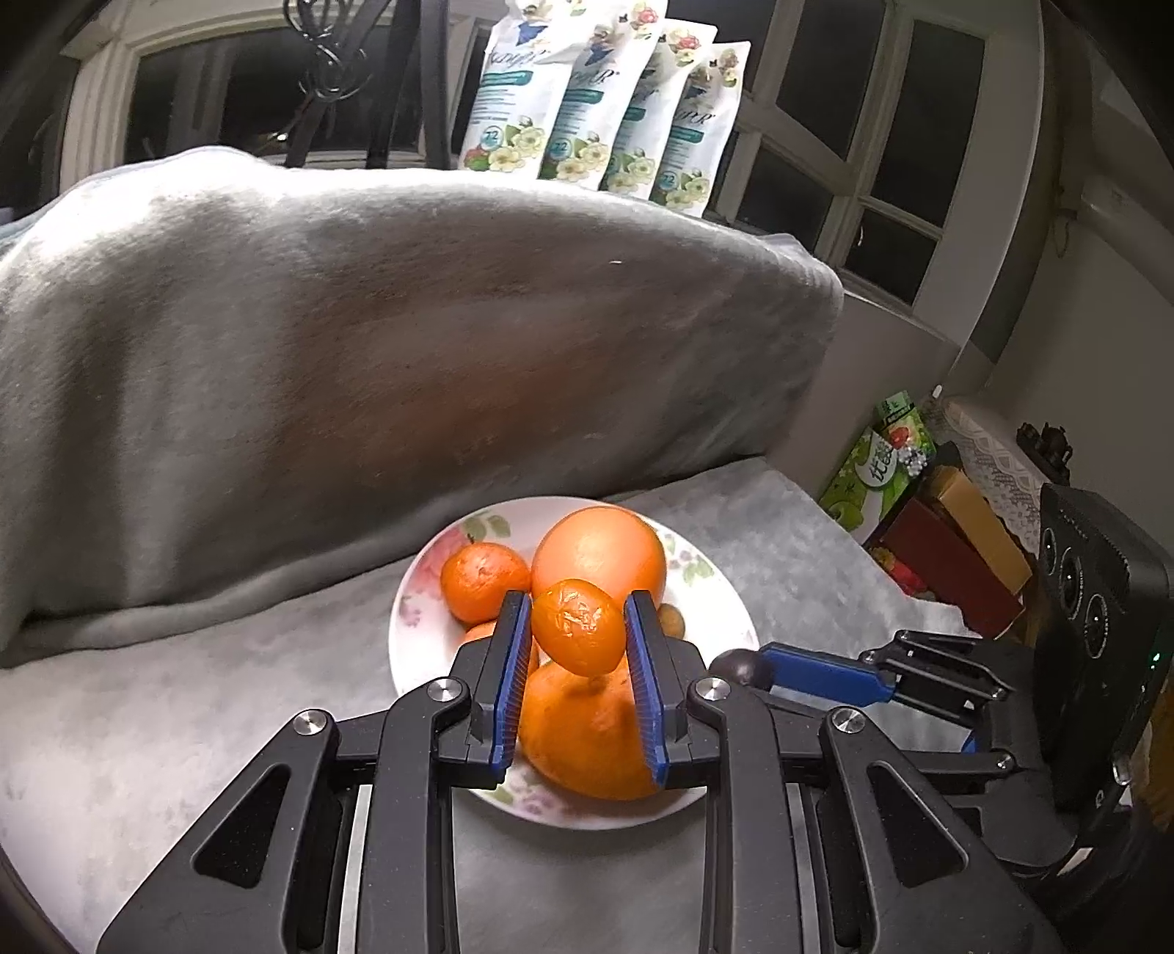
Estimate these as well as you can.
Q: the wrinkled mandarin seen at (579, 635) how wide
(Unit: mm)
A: 28 millimetres.
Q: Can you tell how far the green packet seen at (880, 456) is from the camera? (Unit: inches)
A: 23.6 inches.
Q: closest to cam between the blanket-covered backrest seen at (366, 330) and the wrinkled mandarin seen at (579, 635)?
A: The wrinkled mandarin.
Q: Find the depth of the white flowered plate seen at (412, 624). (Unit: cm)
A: 18.1 centimetres.
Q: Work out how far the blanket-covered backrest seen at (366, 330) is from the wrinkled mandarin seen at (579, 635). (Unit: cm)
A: 13.0 centimetres.
